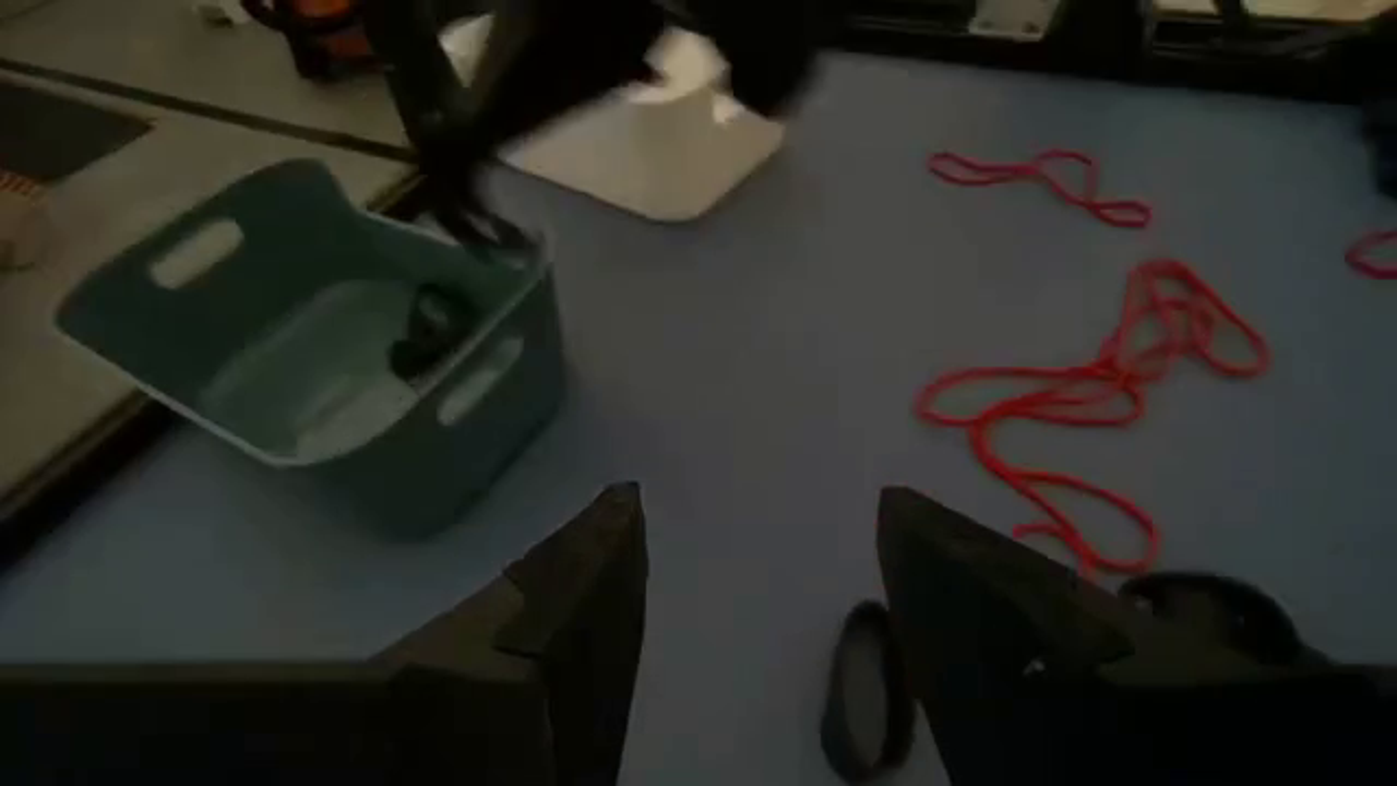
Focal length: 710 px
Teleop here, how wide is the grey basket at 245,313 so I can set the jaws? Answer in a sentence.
The grey basket at 245,313 is approximately 13.4 cm in width.
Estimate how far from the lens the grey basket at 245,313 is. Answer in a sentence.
The z-distance from the camera to the grey basket at 245,313 is 37.2 cm.
